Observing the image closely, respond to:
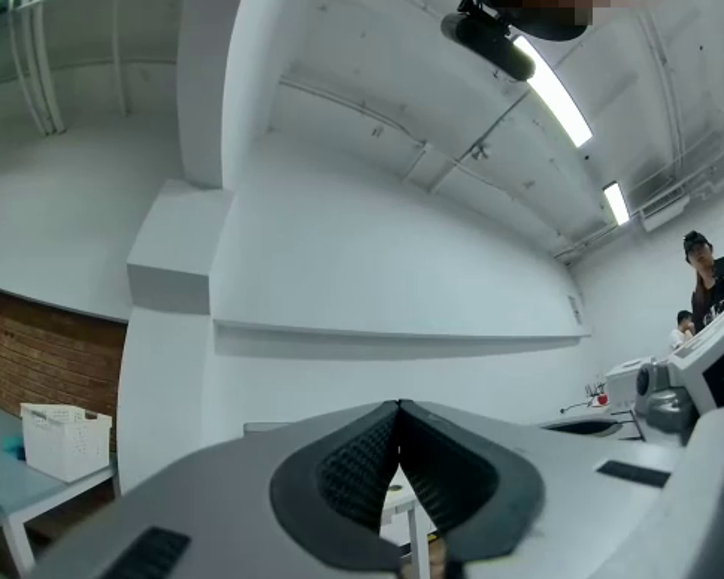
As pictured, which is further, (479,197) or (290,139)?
(479,197)

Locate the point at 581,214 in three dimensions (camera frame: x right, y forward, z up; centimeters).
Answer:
(332.5, 242.3, 120.8)

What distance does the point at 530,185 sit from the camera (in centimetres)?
217.5

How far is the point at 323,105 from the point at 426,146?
89.2 centimetres

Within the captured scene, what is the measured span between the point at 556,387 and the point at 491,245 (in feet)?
6.470

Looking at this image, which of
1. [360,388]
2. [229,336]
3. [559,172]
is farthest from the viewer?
[559,172]

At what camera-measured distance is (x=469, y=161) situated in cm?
190.2

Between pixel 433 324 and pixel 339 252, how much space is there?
789mm

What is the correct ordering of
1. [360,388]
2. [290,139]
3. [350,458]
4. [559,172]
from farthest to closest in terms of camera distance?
[559,172] > [290,139] > [360,388] > [350,458]

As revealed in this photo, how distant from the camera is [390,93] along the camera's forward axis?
1.492 meters

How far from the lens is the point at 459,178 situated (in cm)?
202.0

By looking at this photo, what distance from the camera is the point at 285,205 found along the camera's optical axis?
139.6cm

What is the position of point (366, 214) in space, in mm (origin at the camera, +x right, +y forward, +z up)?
(27, 1650, 567)

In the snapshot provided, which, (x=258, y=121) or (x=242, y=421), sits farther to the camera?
(x=258, y=121)

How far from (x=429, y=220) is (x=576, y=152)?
78.85 inches

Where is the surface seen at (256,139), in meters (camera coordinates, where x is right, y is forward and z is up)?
(-0.806, 1.445, 1.098)

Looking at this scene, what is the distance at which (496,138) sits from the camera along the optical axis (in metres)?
1.703

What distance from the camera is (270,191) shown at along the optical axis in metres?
1.389

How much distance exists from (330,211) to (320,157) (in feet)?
1.949

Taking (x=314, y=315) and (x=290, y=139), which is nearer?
(x=314, y=315)

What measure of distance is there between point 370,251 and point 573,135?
1.954 metres

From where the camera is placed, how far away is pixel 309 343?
4.139ft

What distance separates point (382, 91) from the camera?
148.2 centimetres
